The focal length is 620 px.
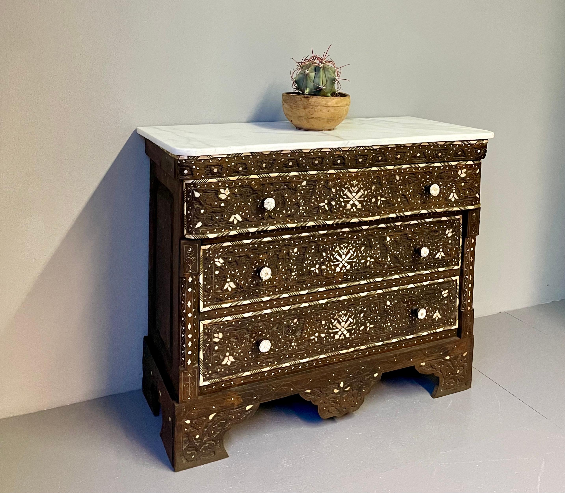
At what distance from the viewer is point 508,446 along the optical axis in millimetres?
2033

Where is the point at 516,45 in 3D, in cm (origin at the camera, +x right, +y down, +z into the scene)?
(103, -88, 272)

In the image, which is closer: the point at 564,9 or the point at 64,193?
the point at 64,193

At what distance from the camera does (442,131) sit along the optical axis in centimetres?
211

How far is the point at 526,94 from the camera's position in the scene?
282cm

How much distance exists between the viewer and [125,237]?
7.22 feet

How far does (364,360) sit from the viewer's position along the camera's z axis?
2145 millimetres

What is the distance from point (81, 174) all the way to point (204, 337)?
706 millimetres

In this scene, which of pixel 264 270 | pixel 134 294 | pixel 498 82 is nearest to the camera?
pixel 264 270

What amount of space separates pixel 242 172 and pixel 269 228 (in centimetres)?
19

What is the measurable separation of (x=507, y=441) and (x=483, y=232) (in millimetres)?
1123

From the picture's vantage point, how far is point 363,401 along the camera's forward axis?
2252 mm

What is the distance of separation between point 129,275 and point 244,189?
68 cm

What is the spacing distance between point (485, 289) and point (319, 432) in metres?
1.33

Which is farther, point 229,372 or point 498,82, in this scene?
point 498,82

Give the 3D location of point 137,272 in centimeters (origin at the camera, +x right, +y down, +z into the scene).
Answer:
(-53, 9, 225)

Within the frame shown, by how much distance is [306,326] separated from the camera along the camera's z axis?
6.64ft

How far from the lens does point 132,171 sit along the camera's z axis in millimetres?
2146

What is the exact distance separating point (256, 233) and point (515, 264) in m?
1.72

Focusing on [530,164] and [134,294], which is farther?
[530,164]

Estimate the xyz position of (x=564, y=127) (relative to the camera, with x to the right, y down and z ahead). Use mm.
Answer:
(1359, -576, 2986)

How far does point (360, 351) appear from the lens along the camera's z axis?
2.15 m

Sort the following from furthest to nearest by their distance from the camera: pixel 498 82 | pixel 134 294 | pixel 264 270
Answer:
pixel 498 82, pixel 134 294, pixel 264 270
